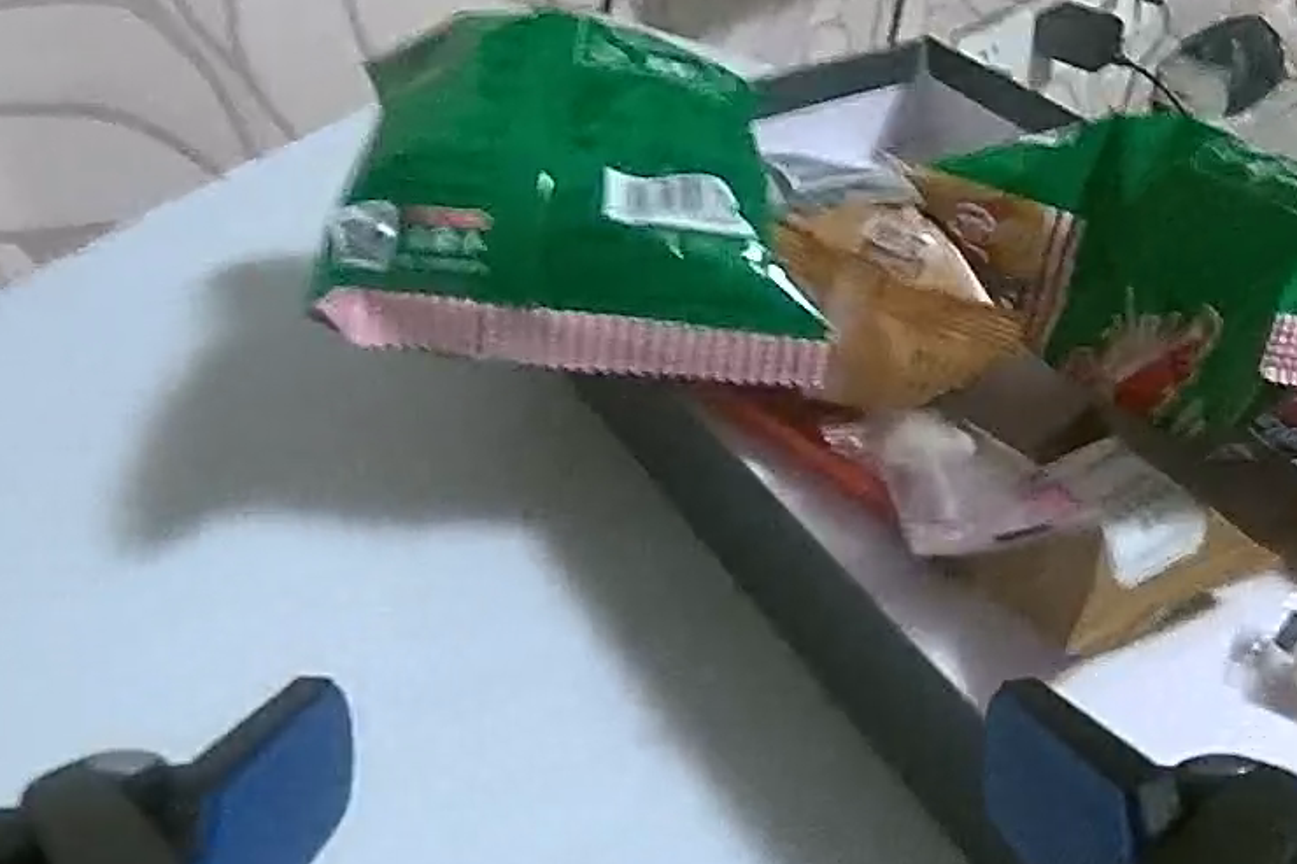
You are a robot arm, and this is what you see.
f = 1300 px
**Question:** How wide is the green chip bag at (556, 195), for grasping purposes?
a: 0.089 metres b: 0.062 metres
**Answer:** a

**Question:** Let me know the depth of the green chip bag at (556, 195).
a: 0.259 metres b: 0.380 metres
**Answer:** a

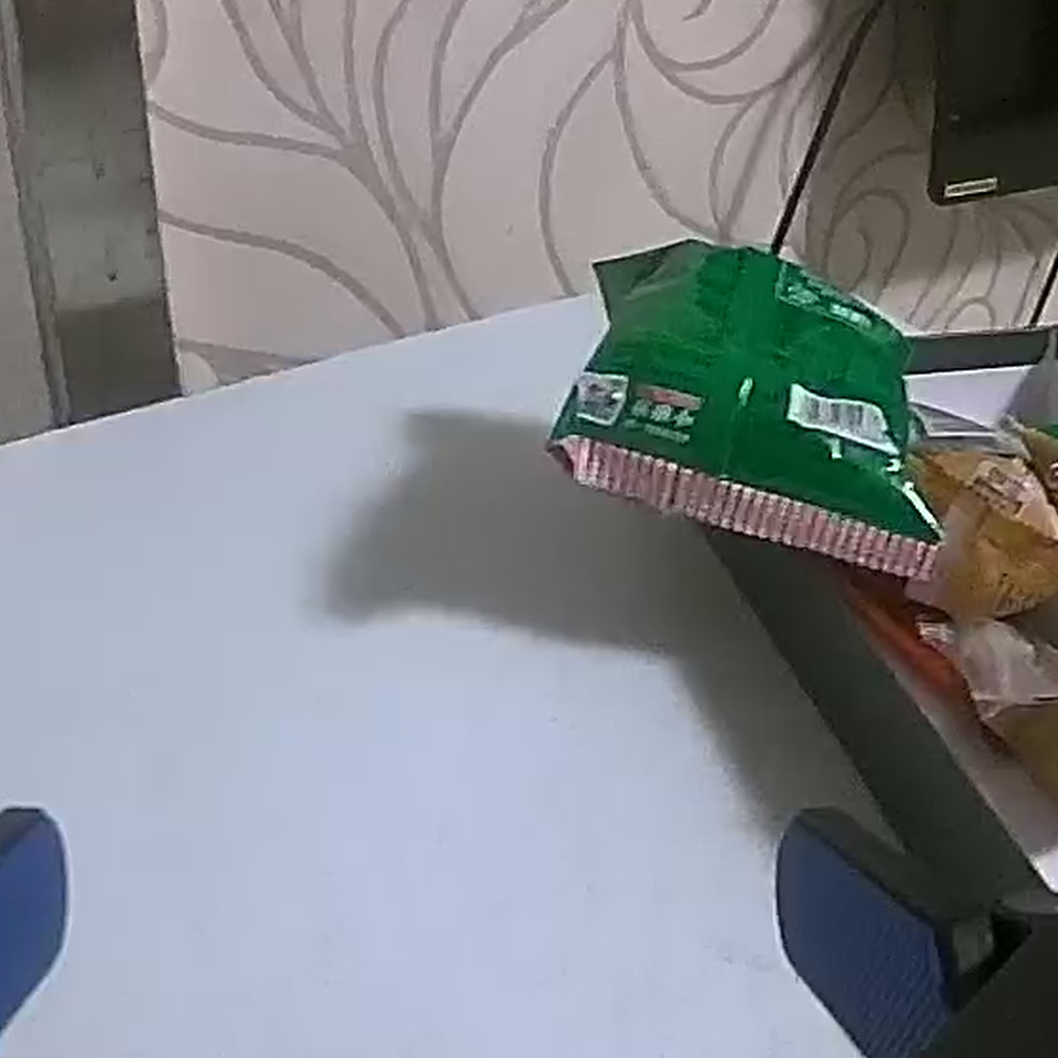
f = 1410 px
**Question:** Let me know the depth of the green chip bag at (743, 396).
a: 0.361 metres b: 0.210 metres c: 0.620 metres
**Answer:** a

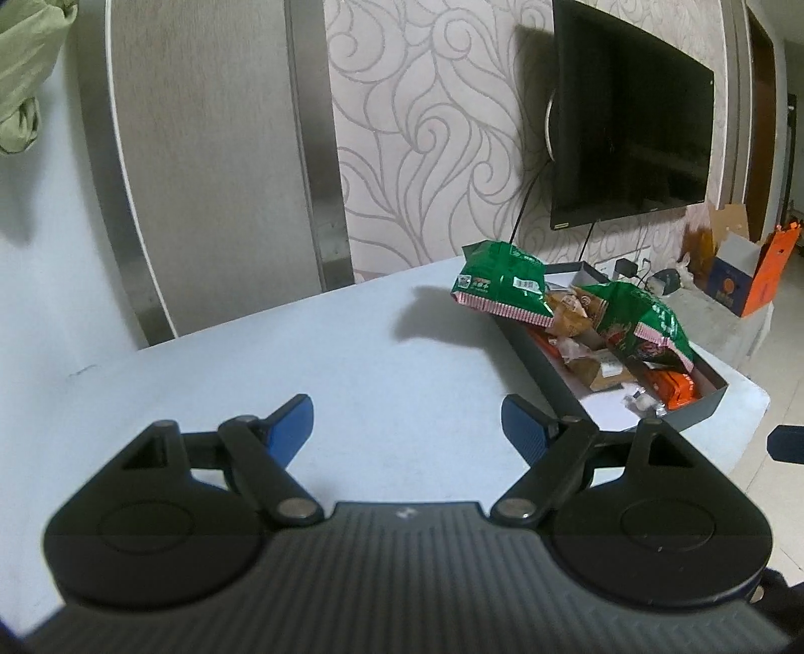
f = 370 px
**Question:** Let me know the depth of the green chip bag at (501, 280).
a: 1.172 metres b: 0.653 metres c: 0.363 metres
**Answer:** c

